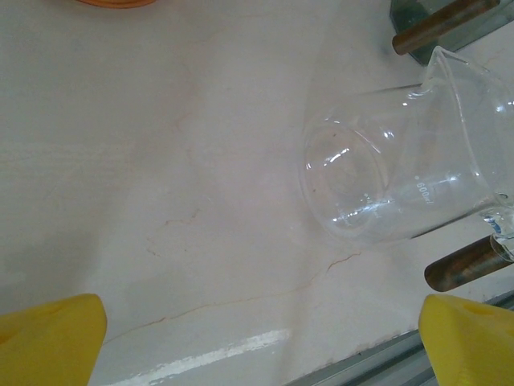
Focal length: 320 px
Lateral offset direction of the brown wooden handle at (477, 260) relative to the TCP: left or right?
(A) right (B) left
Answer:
(A)
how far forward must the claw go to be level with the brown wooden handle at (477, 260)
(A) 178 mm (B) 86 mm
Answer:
(B)
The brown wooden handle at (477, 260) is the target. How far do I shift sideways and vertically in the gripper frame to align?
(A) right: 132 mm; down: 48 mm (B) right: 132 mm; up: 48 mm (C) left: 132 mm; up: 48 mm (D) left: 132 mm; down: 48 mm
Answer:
(A)
